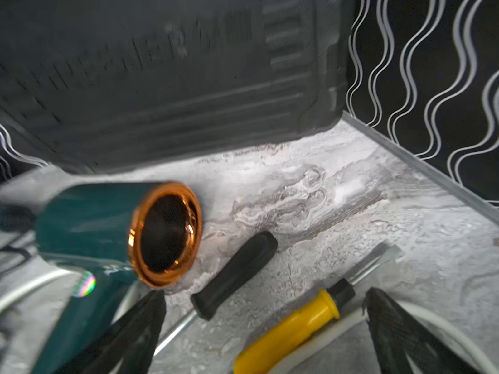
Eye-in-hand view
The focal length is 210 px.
How far must the end effector move forward until its tips are level with the copper-nosed dryer @ (90, 220)?
5.6 centimetres
How much reach is still needed along the approach axis to get level with the yellow-handled screwdriver @ (294, 327)?
1.8 centimetres
Say whether the arm needs to shift left or right to align with the copper-nosed dryer @ (90, 220).
left
what's the side-to-side gap from the fingers to the yellow-handled screwdriver @ (294, 327)
right by 1.2 centimetres
